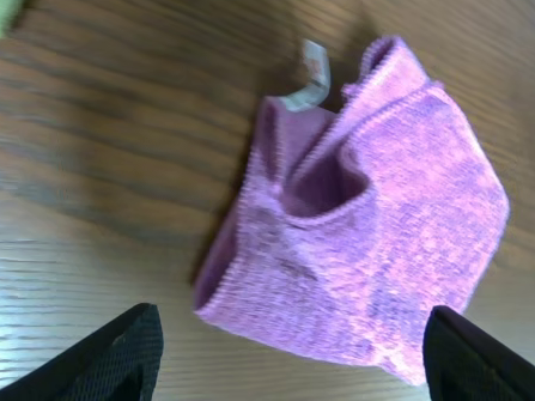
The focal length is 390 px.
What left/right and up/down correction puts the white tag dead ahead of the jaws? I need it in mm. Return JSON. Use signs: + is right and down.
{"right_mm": 9, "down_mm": -29}
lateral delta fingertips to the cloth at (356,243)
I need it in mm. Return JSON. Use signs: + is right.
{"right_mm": 29}
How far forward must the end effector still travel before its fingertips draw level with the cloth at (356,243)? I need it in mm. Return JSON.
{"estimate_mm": 69}
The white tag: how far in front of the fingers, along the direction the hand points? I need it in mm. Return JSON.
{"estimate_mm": 111}
